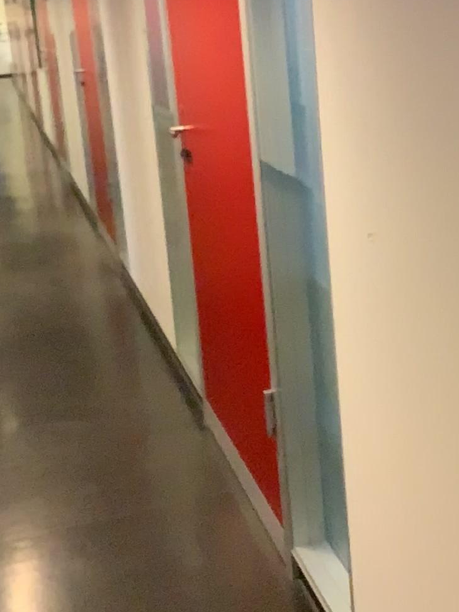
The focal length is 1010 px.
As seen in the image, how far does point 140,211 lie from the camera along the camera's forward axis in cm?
438

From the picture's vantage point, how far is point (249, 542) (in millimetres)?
2817

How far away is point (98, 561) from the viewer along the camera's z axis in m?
2.82

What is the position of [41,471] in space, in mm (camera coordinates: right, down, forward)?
(-600, 524, 3359)

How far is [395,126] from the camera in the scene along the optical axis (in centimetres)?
152

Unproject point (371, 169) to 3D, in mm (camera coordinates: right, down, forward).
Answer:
(237, -226, 1659)

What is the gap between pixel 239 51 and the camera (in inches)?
98.6

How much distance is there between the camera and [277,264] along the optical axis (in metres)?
2.47

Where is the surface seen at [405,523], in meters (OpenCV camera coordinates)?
(0.30, 0.37, 1.77)

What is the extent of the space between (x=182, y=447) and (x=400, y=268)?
1946 mm

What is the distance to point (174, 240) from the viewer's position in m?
3.97

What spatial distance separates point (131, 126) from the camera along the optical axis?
421 centimetres

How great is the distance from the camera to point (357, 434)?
1974mm
